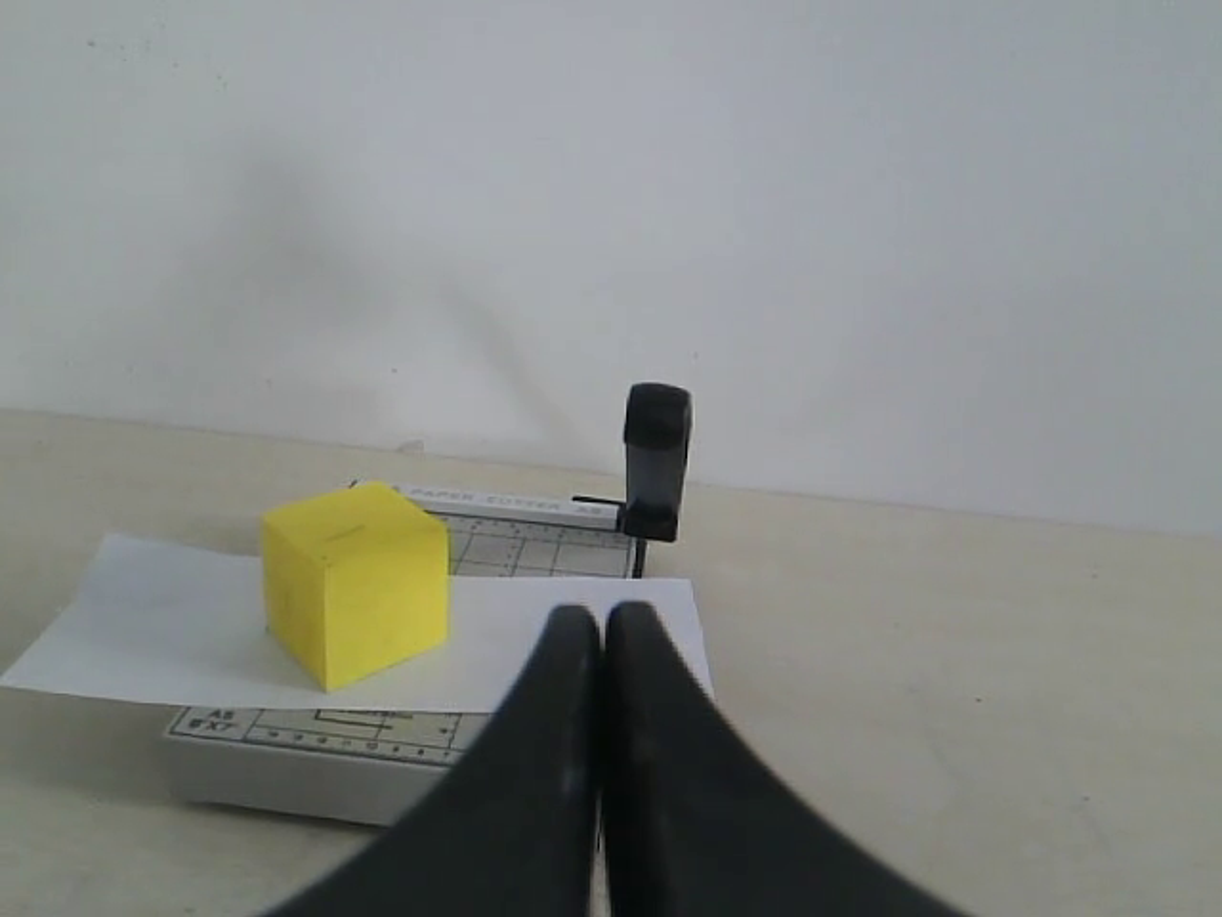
**The cube @ (354, 558) narrower than 0.2 m? Return a boolean.**
True

**To end up at the cube @ (354, 558), should the paper @ (163, 625) be nudged left or right?**
Right

